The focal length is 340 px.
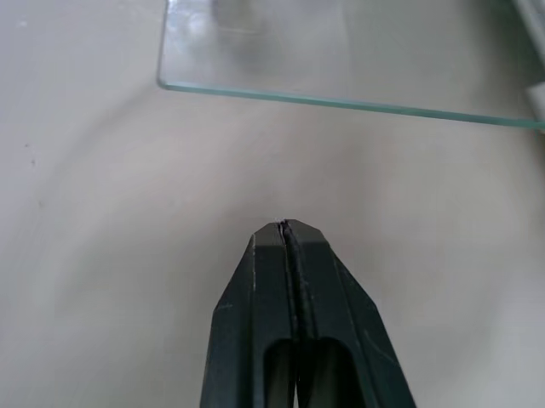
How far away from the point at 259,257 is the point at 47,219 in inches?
3.00

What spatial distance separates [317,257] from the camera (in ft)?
0.23

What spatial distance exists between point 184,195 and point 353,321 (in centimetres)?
7.2

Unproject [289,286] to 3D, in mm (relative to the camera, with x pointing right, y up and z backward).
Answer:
(4, -17, -68)

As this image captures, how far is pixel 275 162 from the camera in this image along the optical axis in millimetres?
118

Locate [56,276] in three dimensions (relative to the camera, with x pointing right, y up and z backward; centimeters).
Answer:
(-6.2, -2.2, -9.7)

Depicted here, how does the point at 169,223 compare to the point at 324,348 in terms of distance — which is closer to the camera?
the point at 324,348

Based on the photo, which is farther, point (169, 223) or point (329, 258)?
point (169, 223)

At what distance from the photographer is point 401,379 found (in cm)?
5.5

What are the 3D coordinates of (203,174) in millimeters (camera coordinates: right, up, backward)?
(-22, 10, -115)

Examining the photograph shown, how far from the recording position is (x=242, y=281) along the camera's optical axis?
0.07 meters

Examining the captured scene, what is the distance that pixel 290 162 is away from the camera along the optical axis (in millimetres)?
118

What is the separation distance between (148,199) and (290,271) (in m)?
0.06

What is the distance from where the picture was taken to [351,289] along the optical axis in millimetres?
66

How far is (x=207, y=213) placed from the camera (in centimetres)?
11.0

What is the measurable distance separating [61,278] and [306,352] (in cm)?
7.8

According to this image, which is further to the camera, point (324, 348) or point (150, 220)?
point (150, 220)

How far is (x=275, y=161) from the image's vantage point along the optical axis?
4.65 inches

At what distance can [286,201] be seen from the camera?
112 mm

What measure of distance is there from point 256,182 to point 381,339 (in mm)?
68

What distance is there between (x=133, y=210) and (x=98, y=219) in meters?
0.01
